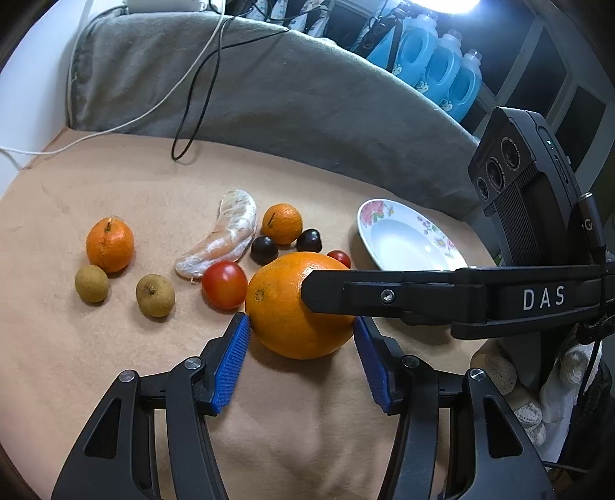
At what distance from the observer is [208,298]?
14.6 centimetres

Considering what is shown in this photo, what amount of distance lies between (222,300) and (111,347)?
8.3cm

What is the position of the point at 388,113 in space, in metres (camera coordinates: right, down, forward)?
(0.128, -0.212, 0.290)

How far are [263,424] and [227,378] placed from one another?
0.060 meters

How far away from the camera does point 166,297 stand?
124 mm

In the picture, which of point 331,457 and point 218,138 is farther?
point 218,138

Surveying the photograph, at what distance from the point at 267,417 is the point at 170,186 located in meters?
0.224

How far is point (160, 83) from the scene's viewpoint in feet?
0.682

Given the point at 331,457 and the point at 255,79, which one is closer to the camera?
the point at 331,457

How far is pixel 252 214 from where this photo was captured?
0.643 feet

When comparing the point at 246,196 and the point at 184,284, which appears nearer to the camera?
the point at 184,284

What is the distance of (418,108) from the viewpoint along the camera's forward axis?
0.283 m

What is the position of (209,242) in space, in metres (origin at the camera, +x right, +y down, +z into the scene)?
(-0.068, -0.010, 0.163)

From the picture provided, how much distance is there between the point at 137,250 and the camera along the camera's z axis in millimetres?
153

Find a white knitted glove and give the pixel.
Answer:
(553, 407)

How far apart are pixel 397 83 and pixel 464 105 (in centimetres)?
43.7

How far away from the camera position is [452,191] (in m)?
0.413

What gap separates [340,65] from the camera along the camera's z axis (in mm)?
231
